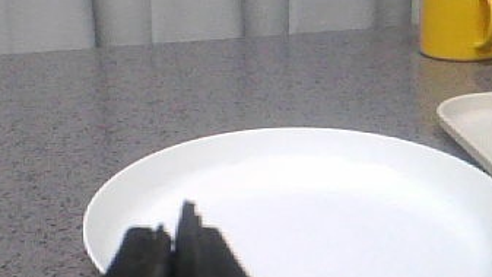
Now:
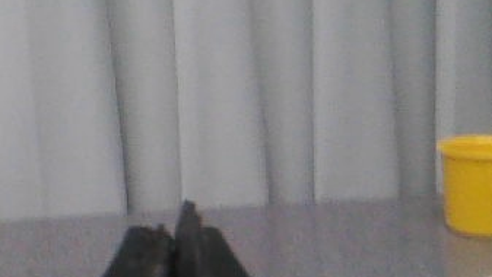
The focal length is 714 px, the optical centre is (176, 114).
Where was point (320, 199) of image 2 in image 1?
[294, 30]
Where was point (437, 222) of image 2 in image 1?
[411, 49]
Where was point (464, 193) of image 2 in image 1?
[441, 16]
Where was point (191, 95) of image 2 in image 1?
out of view
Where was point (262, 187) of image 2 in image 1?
[234, 19]
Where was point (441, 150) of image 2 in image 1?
out of view
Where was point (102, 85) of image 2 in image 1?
out of view
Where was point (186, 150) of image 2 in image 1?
out of view
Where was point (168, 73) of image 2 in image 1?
out of view
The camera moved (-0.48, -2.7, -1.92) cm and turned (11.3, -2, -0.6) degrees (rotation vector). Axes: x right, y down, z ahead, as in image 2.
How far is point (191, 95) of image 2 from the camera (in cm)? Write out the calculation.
Same point in image 1: out of view, so can't triangulate
Estimated depth ≈ 71.0 cm
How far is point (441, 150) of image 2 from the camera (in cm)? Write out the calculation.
Same point in image 1: out of view, so can't triangulate
Estimated depth ≈ 61.3 cm
